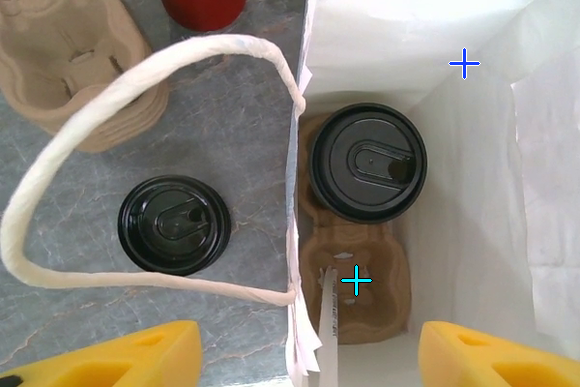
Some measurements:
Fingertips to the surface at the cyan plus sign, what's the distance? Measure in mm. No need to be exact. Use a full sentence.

The surface at the cyan plus sign is located 308 millimetres from the end effector's fingertips.

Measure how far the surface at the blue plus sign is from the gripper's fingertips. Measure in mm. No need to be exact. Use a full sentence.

The gap from the gripper tips to the surface at the blue plus sign is around 230 millimetres.

